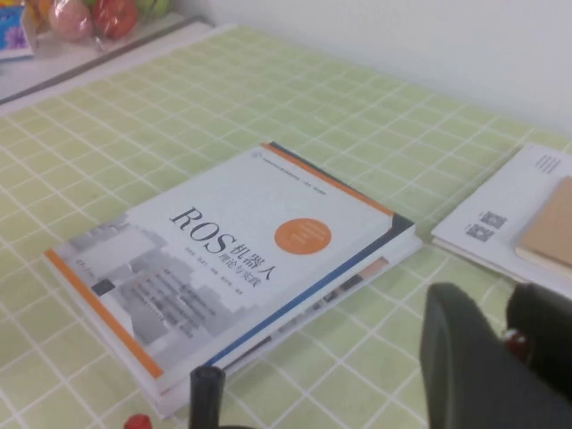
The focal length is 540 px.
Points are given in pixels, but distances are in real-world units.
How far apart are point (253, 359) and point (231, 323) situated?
4.0 centimetres

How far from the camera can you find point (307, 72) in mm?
849

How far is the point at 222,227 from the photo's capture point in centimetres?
50.4

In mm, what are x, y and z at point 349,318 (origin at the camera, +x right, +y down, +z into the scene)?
(60, 84, 459)

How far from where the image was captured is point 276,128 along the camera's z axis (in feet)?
2.354

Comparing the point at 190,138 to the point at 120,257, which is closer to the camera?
the point at 120,257

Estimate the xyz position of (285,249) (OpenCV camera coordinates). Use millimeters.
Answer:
(6, 26, 476)

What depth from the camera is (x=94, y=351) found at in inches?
17.45

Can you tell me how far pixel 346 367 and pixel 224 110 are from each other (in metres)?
0.455

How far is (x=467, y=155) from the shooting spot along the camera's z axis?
0.645m

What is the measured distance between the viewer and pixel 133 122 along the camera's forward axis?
2.452 feet

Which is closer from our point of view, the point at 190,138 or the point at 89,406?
the point at 89,406

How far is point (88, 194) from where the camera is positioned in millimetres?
618

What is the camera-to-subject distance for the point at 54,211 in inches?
23.40

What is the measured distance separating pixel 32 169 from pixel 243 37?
18.67 inches

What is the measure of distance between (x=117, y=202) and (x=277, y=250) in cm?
22.4

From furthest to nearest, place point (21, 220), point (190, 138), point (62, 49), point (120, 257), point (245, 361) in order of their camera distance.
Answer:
point (62, 49) → point (190, 138) → point (21, 220) → point (120, 257) → point (245, 361)

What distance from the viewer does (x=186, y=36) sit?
1.028 m

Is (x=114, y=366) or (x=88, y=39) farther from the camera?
(x=88, y=39)

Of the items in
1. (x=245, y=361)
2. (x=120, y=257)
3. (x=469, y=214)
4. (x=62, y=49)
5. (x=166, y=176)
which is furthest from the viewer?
(x=62, y=49)

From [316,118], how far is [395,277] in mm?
311

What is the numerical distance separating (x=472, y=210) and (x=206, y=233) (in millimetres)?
261

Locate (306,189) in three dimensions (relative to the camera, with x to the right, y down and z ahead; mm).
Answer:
(28, -32, 545)
